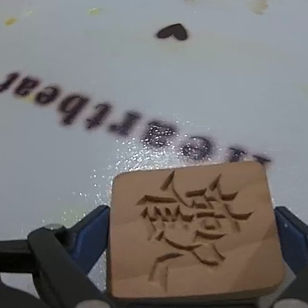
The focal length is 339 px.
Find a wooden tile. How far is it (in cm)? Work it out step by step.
Pixel: (193, 232)
Endpoints: (108, 233), (277, 229)
Size in pixels = √((277 − 108)² + (233 − 229)²) = 169 px
Real size ≈ 6.5 cm
Distance from the camera = focal length × real size / size in pixels = 339 × 6.5 / 169 = 13.0 cm
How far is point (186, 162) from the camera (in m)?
0.190
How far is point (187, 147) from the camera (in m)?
0.198
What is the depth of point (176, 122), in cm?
21.1
